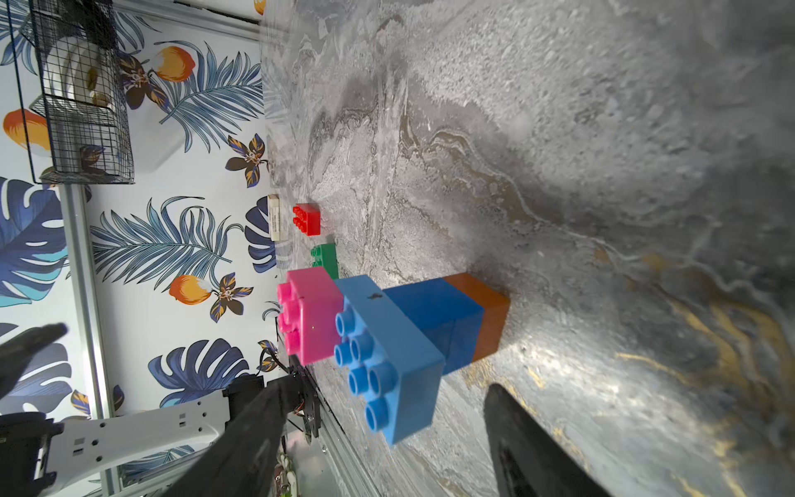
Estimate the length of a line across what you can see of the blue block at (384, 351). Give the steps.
Actual size ~ 3.4 cm
Edges: (349, 369), (422, 333)
Size in pixels = sqrt((422 - 349)**2 + (369 - 333)**2) = 81 px
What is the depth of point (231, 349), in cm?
74.7
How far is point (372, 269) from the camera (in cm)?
26.6
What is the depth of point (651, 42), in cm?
9.1
